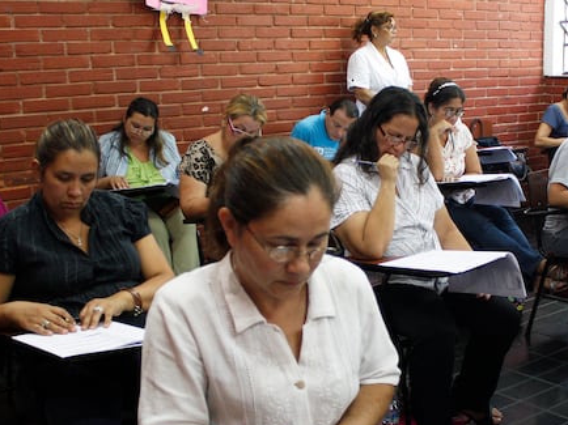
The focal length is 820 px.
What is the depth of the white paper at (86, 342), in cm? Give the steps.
Edges: (23, 344), (143, 329)
Physical size ~ 32.7 cm
Size in the image = sqrt((143 - 23)**2 + (344 - 329)**2) = 121 px
Depth = focal length * physical size / size in the image = 820 * 32.7 / 121 = 221.6 cm
